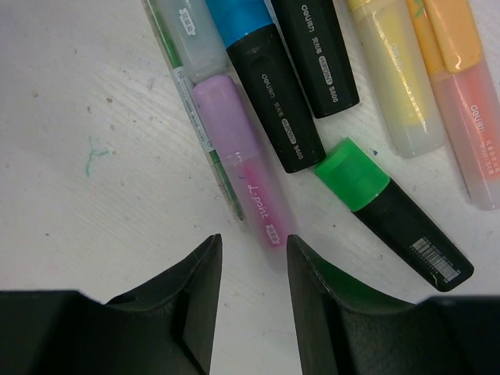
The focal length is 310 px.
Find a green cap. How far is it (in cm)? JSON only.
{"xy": [348, 171], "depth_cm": 15.9}
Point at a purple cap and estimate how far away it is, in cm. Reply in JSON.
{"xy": [228, 125], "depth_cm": 16.1}
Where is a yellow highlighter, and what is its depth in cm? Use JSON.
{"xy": [386, 31], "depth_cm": 13.9}
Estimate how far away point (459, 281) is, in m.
0.170
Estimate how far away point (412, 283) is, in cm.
18.6
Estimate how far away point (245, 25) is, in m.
0.148
